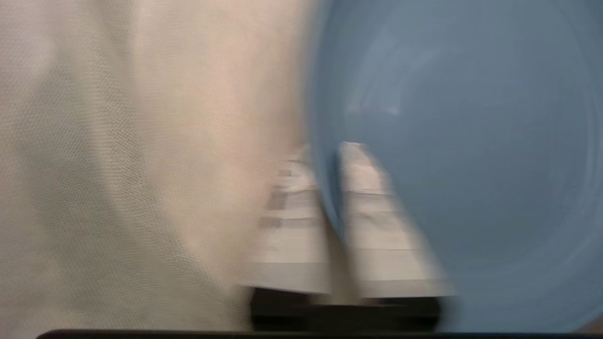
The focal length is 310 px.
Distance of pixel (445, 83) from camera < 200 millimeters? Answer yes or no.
yes
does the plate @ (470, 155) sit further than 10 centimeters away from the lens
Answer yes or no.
yes
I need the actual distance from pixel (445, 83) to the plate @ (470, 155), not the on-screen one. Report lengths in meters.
0.038
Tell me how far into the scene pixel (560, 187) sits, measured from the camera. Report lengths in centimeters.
15.7
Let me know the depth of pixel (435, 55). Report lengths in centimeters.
14.6
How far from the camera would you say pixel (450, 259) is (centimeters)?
15.6
